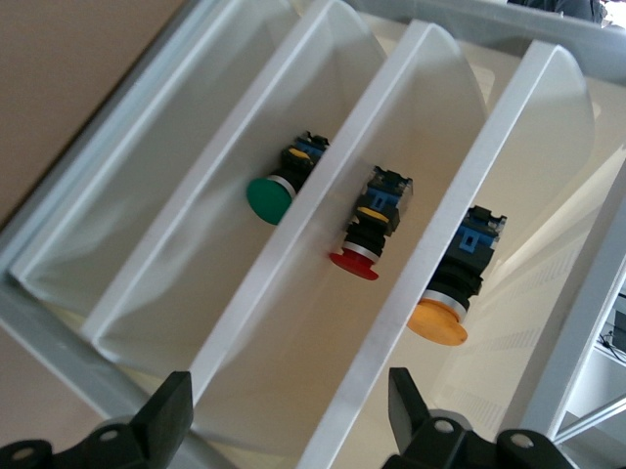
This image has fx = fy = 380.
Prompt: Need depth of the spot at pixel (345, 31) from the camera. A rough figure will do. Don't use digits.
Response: Twenty-four centimetres

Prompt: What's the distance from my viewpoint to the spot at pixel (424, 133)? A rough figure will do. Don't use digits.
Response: Twenty-seven centimetres

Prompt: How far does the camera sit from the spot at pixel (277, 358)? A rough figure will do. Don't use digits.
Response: Twenty-six centimetres

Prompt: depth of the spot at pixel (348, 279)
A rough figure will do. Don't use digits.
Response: Thirty-three centimetres

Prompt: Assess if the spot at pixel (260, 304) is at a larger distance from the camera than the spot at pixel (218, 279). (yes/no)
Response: No

